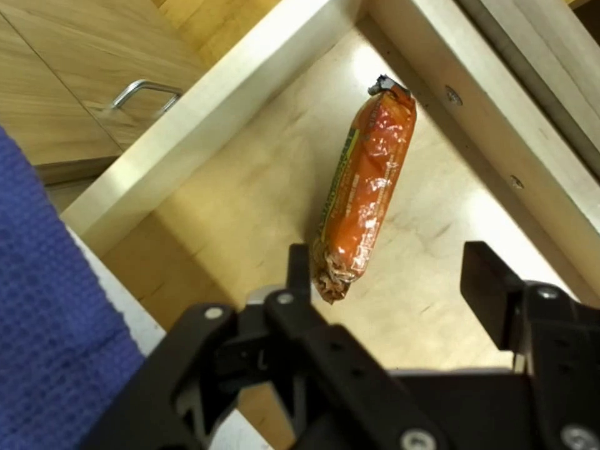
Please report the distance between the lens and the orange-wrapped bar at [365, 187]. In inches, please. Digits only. 9.0
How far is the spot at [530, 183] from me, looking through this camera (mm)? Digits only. 218
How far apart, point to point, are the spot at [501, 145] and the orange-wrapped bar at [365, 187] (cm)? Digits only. 6.6
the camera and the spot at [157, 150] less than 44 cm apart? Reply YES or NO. YES
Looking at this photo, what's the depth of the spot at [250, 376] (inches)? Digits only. 4.6
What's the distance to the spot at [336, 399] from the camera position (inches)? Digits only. 3.2
